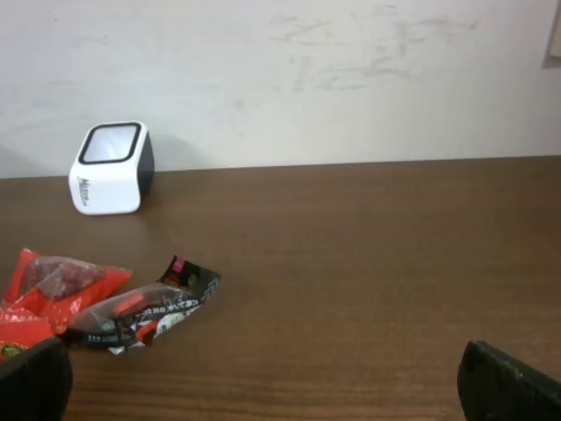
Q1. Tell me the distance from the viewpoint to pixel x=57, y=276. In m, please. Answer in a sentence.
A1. From the lens, pixel x=57, y=276 is about 0.338 m away.

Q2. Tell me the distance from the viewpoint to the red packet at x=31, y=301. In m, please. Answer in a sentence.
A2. From the lens, the red packet at x=31, y=301 is about 0.311 m away.

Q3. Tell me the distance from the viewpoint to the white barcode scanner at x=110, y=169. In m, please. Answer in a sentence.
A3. From the lens, the white barcode scanner at x=110, y=169 is about 0.497 m away.

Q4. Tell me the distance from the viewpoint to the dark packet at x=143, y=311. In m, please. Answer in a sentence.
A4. From the lens, the dark packet at x=143, y=311 is about 0.315 m away.

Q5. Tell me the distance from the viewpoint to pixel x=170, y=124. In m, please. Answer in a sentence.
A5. From the lens, pixel x=170, y=124 is about 0.605 m away.

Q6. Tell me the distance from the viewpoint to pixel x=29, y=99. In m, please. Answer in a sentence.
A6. From the lens, pixel x=29, y=99 is about 0.592 m away.

